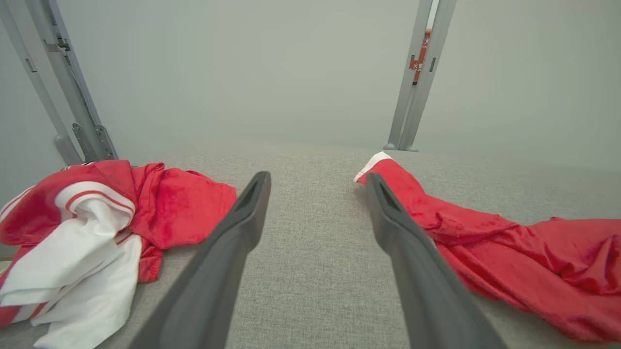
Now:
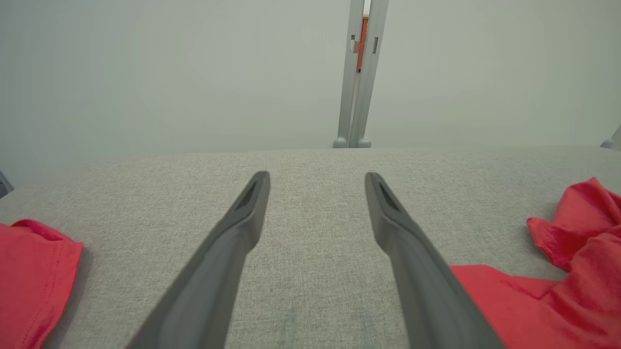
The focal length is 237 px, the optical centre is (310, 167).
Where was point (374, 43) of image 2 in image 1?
[432, 62]
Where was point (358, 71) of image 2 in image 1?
[414, 83]
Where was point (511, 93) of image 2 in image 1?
[563, 115]
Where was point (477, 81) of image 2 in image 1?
[529, 102]
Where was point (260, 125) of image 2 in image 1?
[321, 127]
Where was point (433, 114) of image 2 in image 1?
[482, 129]
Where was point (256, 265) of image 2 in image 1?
[344, 215]
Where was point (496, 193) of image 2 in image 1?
[529, 194]
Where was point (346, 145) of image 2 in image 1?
[395, 150]
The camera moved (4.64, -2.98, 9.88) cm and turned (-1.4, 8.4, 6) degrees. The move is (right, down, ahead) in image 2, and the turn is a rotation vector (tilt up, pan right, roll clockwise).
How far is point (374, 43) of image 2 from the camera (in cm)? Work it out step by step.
Same point in image 1: (432, 62)
Lens distortion: small
With the camera's turn undone = (432, 62) rotated by (1.4, -8.4, -6) degrees = (381, 51)
Parallax in y = 51 - 43 = 8 px, too small to triangulate
Estimated depth ≈ 54.5 cm
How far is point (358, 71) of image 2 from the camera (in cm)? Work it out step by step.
Same point in image 1: (414, 83)
Lens distortion: small
With the camera's turn undone = (414, 83) rotated by (1.4, -8.4, -6) degrees = (367, 72)
Parallax in x = 367 - 358 = 9 px, too small to triangulate
Estimated depth ≈ 58.3 cm
